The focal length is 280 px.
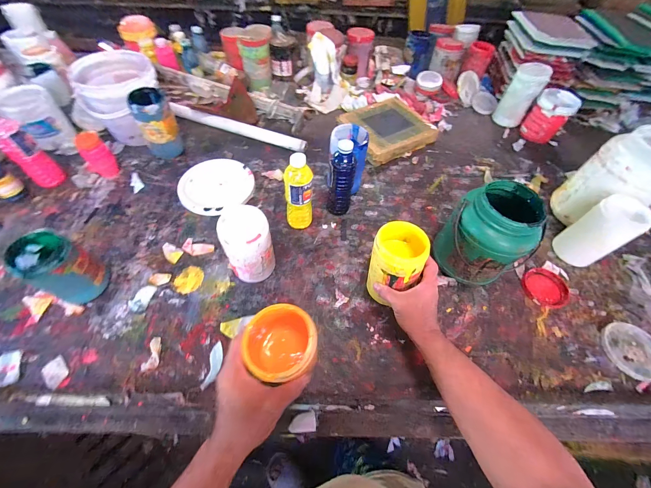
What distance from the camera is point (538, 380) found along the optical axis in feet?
1.806

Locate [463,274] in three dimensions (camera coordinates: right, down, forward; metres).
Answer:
(0.300, 0.066, 0.612)

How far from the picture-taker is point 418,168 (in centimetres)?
85.8

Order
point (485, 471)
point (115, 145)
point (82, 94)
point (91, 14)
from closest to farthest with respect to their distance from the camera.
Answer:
point (485, 471) < point (82, 94) < point (115, 145) < point (91, 14)

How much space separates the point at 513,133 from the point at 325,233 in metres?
0.812

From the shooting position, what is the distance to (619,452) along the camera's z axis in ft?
2.427

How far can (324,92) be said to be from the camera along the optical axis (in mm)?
1022

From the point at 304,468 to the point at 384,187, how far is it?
114.6cm

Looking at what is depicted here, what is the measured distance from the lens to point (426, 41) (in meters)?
1.029

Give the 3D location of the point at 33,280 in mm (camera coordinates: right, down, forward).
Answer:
(-508, 63, 485)

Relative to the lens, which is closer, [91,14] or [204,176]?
[204,176]

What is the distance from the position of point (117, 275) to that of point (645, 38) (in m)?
1.770

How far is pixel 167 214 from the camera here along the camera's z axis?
0.719m

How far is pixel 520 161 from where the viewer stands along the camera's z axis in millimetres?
897

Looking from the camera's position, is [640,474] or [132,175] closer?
[132,175]

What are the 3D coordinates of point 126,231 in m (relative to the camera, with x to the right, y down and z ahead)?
(-0.493, -0.031, 0.692)

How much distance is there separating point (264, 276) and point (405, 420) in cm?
38.6

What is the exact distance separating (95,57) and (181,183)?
15.92 inches

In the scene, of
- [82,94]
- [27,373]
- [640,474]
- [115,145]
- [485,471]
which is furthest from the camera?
[640,474]

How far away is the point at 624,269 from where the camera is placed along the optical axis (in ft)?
2.256

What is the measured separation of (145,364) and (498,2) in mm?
2112

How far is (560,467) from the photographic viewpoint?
0.326 m
